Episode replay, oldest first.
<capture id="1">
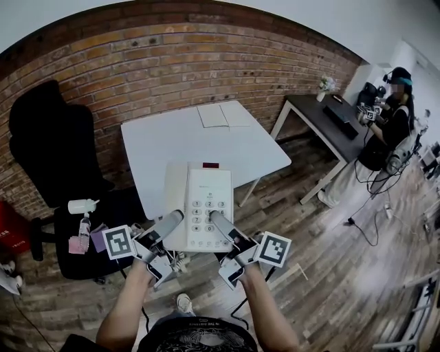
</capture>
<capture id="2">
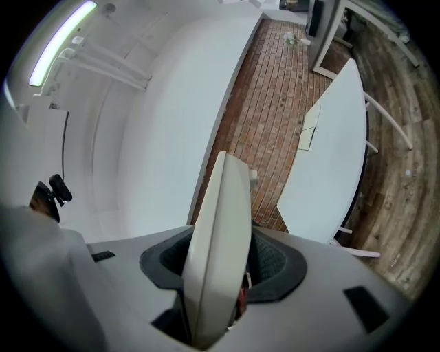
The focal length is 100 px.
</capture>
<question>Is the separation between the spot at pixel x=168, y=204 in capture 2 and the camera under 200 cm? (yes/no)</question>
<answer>Yes</answer>
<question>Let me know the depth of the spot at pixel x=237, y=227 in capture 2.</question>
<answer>8.7 cm</answer>
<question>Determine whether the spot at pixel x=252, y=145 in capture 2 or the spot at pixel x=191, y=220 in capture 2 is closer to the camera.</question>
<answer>The spot at pixel x=252, y=145 in capture 2</answer>
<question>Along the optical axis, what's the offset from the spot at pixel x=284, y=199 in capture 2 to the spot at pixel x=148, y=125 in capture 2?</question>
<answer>38.6 cm</answer>
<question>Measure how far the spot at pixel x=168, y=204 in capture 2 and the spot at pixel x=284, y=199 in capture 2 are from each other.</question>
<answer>105.6 cm</answer>
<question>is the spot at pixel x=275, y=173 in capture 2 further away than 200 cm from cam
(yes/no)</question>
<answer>No</answer>
